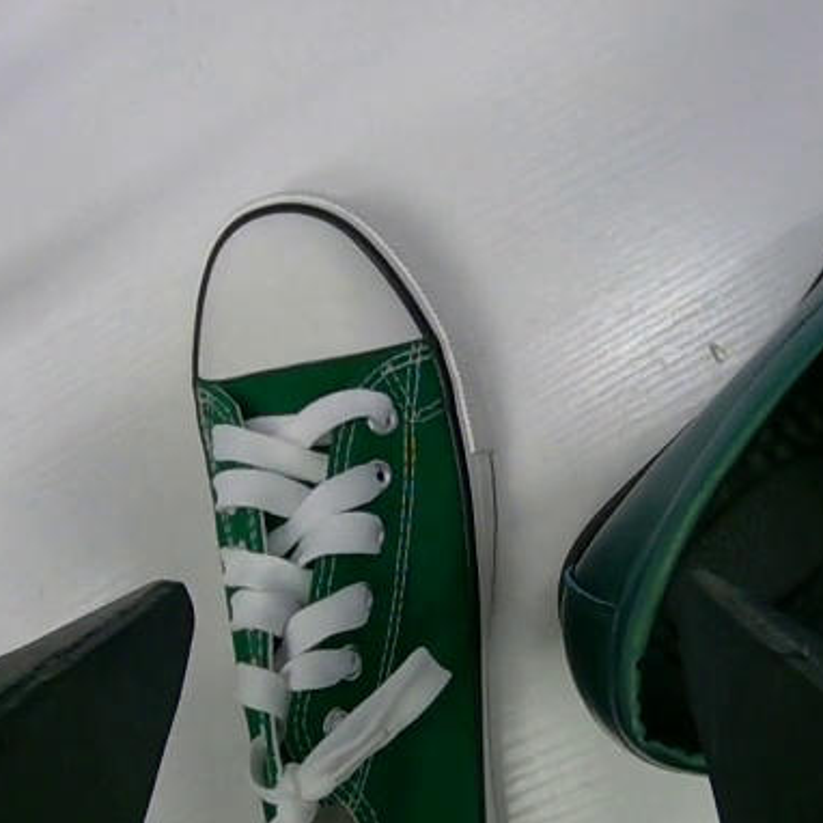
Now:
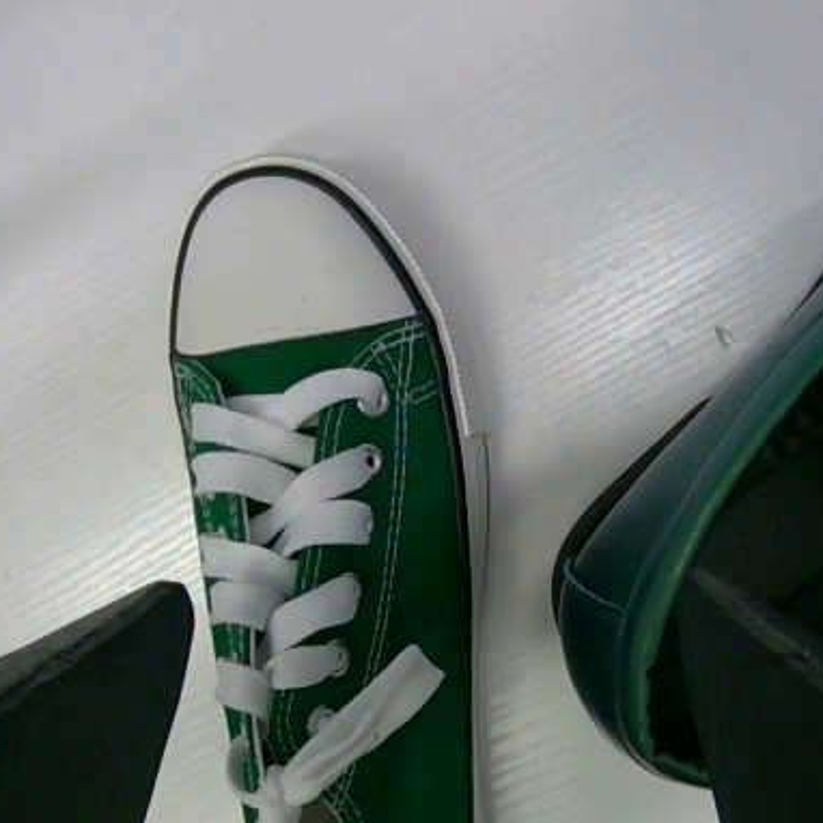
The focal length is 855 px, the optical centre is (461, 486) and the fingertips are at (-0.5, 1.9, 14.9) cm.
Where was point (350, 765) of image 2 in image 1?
[363, 762]
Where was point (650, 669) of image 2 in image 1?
[641, 660]
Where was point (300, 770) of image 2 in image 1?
[316, 766]
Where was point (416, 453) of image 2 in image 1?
[425, 469]
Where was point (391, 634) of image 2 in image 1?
[402, 640]
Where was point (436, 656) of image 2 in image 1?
[443, 657]
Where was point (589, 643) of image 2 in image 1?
[587, 641]
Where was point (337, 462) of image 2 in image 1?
[349, 477]
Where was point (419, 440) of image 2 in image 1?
[426, 456]
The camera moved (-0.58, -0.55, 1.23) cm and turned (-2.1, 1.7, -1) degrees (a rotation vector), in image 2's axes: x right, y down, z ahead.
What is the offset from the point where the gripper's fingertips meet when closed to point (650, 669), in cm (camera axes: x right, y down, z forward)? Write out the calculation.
Same point in image 1: (641, 660)
Lens distortion: small
Without the rotation = (641, 660) rotated by (2.1, -1.7, 1) degrees = (611, 630)
Disparity in x = 611 - 650 = -39 px
Pixels from centre = 611 - 461 = 150 px
Depth = (focal length * move right - pixels from centre * move ahead) / disparity = (855 * (-0.58) - 150 * 1.23) / (-39) = (-495.9 - 184.5) / (-39) = -680.4 / (-39) = 17.4 cm
Right of the camera = (x - centre x) * depth / focal length = (650 - 461) * 17.4 / 855 = 3.8 cm
Down from the camera = (y - centre y) * depth / focal length = (669 - 486) * 17.4 / 855 = 3.7 cm
Offset = (right, down, depth) - fingertips = (3.8, 3.7, 17.4) - (-0.5, 1.9, 14.9) = (4.3, 1.8, 2.5) cm
If I closed now, would that point be between the fingertips? no
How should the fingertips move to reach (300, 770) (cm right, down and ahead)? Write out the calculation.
Same point in image 1: (316, 766)
Lens distortion: small
Without the rotation = (316, 766) rotated by (2.1, -1.7, 1) degrees = (287, 730)
Disparity in y = 730 - 770 = -40 px
Pixels from centre = 730 - 486 = 244 px
Depth = (focal length * move down - pixels from centre * move ahead) / disparity = (855 * (-0.55) - 244 * 1.23) / (-40) = (-470.25 - 300.12) / (-40) = -770.37 / (-40) = 19.3 cm
Right of the camera = (x - centre x) * depth / focal length = (300 - 461) * 19.3 / 855 = -3.6 cm
Down from the camera = (y - centre y) * depth / focal length = (770 - 486) * 19.3 / 855 = 6.4 cm
Offset = (right, down, depth) - fingertips = (-3.6, 6.4, 19.3) - (-0.5, 1.9, 14.9) = (-3.1, 4.5, 4.4) cm
If I closed now, would that point be between the fingertips? no
